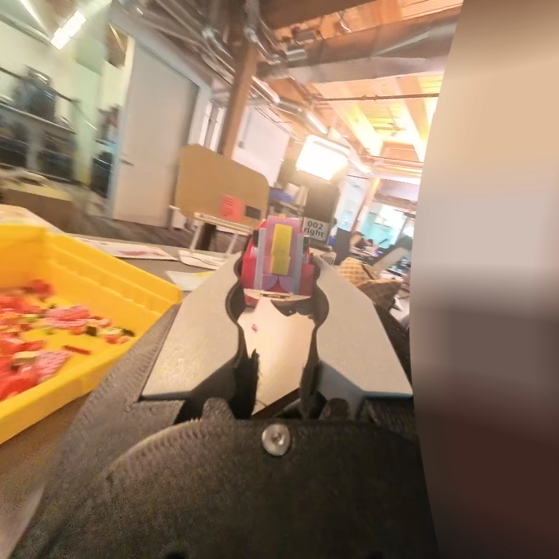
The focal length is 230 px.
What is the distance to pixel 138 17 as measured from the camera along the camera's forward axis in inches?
104.65

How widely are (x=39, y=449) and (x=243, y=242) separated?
4.720 meters

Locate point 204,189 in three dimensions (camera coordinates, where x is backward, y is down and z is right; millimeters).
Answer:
(-779, -297, -250)

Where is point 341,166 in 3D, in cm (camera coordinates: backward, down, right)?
(-120.2, -57.7, 31.9)

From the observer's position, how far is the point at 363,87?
3490 mm

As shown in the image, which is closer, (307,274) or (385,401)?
(385,401)

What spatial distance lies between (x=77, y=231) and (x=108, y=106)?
114.82 inches

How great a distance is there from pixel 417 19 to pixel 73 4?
4514 millimetres

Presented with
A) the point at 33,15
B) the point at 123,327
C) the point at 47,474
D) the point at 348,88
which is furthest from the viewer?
the point at 33,15

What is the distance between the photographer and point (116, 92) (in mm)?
3909

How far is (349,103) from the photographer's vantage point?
4279 mm

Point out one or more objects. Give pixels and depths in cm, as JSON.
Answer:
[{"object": "built brick model", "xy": [279, 257], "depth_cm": 10.8}, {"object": "yellow bin", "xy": [100, 272], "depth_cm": 37.1}, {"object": "counter", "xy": [272, 348], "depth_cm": 47.8}]

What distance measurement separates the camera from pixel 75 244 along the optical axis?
379 mm

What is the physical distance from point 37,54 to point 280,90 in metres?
4.948

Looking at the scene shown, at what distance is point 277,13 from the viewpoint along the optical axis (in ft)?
8.424

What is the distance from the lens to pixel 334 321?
0.086m

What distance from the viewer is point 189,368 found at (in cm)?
6.9

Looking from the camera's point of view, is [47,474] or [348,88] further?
[348,88]
